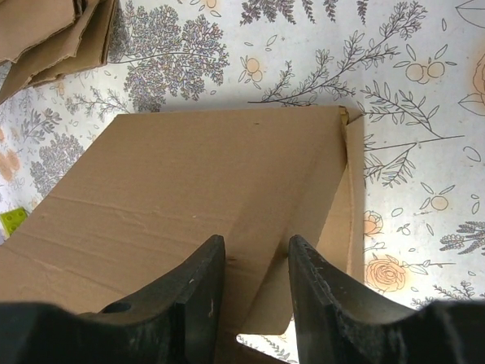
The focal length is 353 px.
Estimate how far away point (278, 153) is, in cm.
18.6
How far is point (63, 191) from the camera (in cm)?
24.4
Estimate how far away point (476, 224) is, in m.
0.20
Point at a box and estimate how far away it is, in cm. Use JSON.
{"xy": [155, 196], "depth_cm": 20.2}
